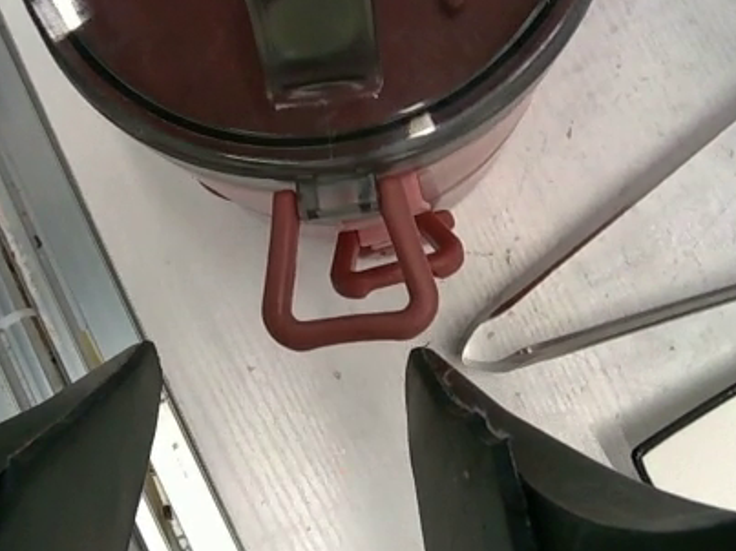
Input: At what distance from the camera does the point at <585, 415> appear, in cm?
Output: roughly 30 centimetres
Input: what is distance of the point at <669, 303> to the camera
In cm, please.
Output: roughly 30 centimetres
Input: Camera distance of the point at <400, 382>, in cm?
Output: roughly 30 centimetres
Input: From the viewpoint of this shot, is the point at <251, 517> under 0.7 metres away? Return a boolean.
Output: true
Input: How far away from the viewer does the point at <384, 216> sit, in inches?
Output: roughly 6 inches
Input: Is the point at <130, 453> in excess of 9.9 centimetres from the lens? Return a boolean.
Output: true
